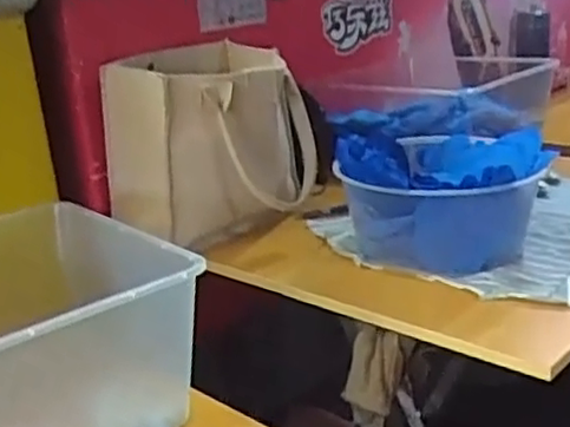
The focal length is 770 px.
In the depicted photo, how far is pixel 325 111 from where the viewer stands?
1.194 m

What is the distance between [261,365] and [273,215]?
0.428 m

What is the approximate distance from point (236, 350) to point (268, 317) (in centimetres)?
8.4

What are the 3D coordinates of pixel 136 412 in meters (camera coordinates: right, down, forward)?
(-0.125, 0.168, 0.655)

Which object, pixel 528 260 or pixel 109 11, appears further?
pixel 109 11

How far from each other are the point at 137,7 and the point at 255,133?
23.6 cm

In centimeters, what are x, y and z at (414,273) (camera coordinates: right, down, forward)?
(13.6, 6.2, 80.1)

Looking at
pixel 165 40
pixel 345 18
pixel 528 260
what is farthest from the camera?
pixel 345 18

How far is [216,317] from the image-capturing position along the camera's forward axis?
123.9 cm

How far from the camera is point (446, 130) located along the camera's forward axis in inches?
43.27

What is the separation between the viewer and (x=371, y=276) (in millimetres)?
814

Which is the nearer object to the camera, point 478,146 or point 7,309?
point 7,309

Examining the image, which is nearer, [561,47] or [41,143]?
[41,143]

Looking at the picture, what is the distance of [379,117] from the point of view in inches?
47.07

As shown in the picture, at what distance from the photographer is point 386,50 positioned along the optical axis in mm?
1374

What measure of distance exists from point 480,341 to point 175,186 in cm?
40.5

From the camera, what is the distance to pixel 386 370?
37.05 inches

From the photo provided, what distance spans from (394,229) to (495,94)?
38.1cm

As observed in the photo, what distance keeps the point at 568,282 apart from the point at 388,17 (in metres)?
0.753

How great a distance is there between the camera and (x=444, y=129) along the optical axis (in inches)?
43.33

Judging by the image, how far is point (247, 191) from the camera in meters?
0.892

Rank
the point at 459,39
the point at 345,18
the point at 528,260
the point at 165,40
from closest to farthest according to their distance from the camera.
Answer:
the point at 528,260 < the point at 165,40 < the point at 345,18 < the point at 459,39

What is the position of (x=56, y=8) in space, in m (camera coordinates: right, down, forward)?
(-0.266, -0.238, 0.905)
